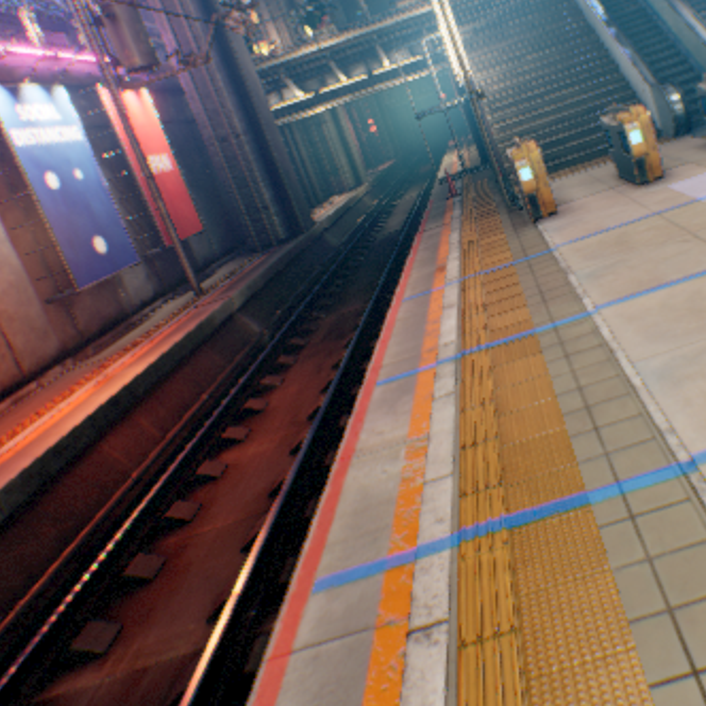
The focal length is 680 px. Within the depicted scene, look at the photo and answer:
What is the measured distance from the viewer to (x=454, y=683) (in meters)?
3.33

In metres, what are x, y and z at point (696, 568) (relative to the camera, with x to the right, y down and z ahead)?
(1.63, 1.01, 3.22)

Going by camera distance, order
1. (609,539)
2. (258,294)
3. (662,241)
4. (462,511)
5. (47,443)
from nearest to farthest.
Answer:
1. (609,539)
2. (462,511)
3. (662,241)
4. (47,443)
5. (258,294)

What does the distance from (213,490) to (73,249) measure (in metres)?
7.63

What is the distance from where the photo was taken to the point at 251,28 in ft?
51.1

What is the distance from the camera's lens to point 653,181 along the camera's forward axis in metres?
10.9

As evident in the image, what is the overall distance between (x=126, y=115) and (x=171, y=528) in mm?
11245

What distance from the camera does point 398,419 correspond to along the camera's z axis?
622cm

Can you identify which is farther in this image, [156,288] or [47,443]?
[156,288]

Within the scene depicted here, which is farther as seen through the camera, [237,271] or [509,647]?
[237,271]

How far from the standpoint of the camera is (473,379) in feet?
20.6

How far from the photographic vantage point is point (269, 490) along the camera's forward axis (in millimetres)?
9072

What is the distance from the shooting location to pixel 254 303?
57.3ft

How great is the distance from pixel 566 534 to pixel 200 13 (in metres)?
21.5

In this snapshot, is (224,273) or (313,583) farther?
(224,273)

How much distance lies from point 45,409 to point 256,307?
6.17m

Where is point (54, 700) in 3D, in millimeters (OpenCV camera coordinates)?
(-2430, 2838, 7017)

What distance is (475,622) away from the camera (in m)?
3.59

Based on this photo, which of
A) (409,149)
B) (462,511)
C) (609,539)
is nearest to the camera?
(609,539)

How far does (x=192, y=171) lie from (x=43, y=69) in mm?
6962

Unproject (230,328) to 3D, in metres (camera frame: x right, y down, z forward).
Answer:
(-2.57, -0.67, 15.81)

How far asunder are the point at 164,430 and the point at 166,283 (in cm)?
846

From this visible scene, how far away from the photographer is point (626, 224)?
9.08 meters
